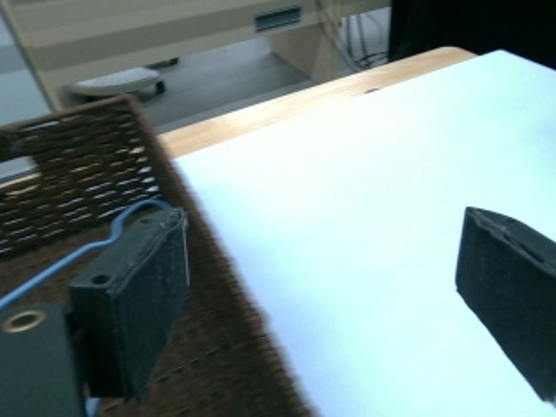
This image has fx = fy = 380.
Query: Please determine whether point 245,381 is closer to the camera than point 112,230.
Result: Yes
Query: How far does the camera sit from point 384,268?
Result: About 12.8 inches
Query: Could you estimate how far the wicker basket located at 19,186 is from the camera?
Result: About 12.5 inches
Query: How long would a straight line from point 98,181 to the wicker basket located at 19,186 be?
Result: About 2.4 inches
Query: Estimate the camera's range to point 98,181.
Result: About 13.7 inches
